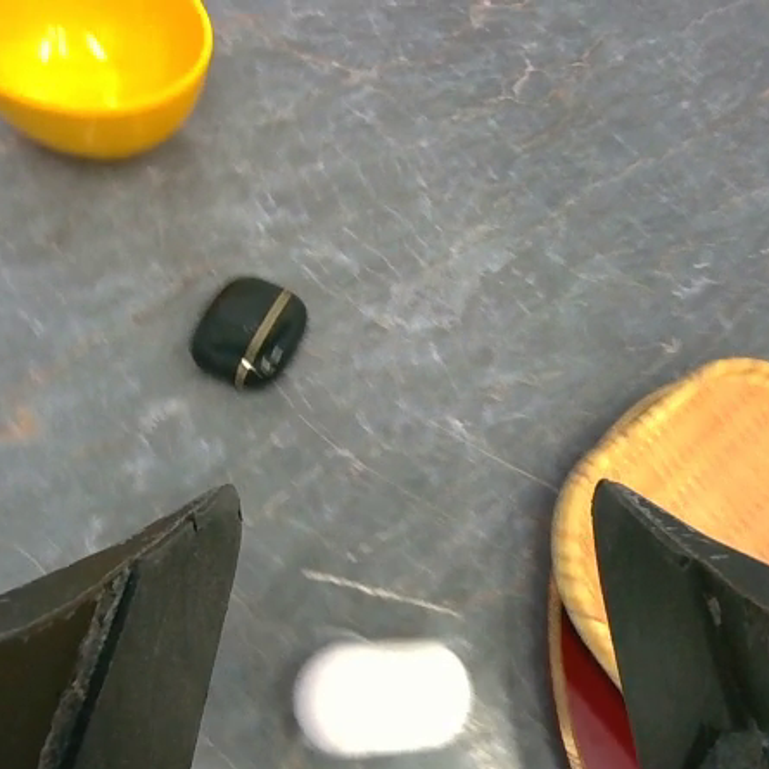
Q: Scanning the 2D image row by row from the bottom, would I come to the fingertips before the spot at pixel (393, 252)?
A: Yes.
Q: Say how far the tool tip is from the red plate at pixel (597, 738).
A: The fingertips are 17.8cm from the red plate at pixel (597, 738).
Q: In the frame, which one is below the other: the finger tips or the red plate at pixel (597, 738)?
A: The red plate at pixel (597, 738) appears below the finger tips in the frame.
